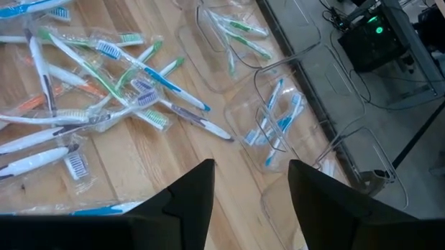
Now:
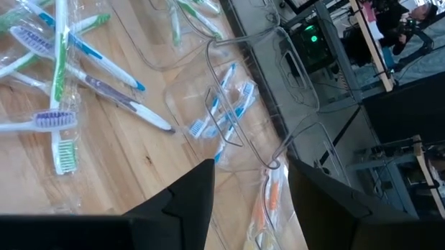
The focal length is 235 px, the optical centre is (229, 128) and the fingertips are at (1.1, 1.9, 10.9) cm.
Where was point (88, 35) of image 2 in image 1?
[170, 75]
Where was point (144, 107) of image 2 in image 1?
[210, 123]
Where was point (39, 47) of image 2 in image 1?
[145, 90]
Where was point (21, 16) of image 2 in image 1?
[135, 72]
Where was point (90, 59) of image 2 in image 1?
[173, 93]
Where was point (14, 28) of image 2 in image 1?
[132, 81]
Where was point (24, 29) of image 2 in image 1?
[138, 81]
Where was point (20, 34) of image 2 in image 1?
[136, 84]
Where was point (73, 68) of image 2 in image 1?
[163, 100]
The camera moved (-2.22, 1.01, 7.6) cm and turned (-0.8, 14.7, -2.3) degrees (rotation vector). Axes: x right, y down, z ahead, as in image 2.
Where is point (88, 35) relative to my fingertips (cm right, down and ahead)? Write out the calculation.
Match in image 1: (170, 75)
Lens distortion: small
With the camera's turn undone = (170, 75) rotated by (0.8, -14.7, 2.3) degrees = (102, 62)
Parallax in y = 62 - 35 = 27 px
Pixels from centre = 62 - 128 = -66 px
Depth = (focal length · move down - pixels from centre · move ahead) / parallax = (235 · 1.01 - (-66) · 7.6) / 27 = (237.35 - (-501.6)) / 27 = 738.95 / 27 = 27.4 cm
Right of the camera ≈ -16.8 cm
Down from the camera ≈ -11.0 cm
Offset = (right, down, depth) - fingertips = (-16.8, -11.0, 27.4) - (1.1, 1.9, 10.9) = (-17.9, -12.9, 16.5) cm
Between the fingers? no
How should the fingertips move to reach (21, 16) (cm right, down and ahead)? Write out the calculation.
Match in image 1: (135, 72)
Lens distortion: small
With the camera's turn undone = (135, 72) rotated by (0.8, -14.7, 2.3) degrees = (58, 54)
Parallax in y = 54 - 16 = 38 px
Pixels from centre = 54 - 128 = -74 px
Depth = (focal length · move down - pixels from centre · move ahead) / parallax = (235 · 1.01 - (-74) · 7.6) / 38 = (237.35 - (-562.4)) / 38 = 799.75 / 38 = 21.0 cm
Right of the camera ≈ -18.8 cm
Down from the camera ≈ -10.2 cm
Offset = (right, down, depth) - fingertips = (-18.8, -10.2, 21.0) - (1.1, 1.9, 10.9) = (-19.9, -12.1, 10.1) cm
Between the fingers? no
